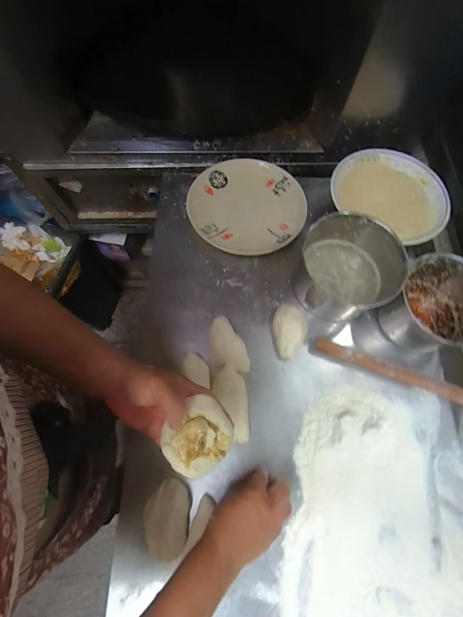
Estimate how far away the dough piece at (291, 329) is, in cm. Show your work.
Edge pixels: (288, 304), (288, 360)
Actual size ≈ 10.1 cm
Apparent size = 360 − 304 = 56 px
Focal length ≈ 290 px
Depth = focal length × actual size ÷ apparent size = 290 × 10.1 ÷ 56 = 52.3 cm
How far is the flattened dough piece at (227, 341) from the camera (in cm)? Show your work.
Edge pixels: (223, 315), (239, 373)
Actual size ≈ 10.7 cm
Apparent size = √((239 − 223)² + (373 − 315)²) = 60 px
Depth = focal length × actual size ÷ apparent size = 290 × 10.7 ÷ 60 = 51.7 cm
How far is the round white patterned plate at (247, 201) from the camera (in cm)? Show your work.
Edge pixels: (186, 207), (307, 207)
Actual size ≈ 26.0 cm
Apparent size = 307 − 186 = 121 px
Depth = focal length × actual size ÷ apparent size = 290 × 26.0 ÷ 121 = 62.3 cm
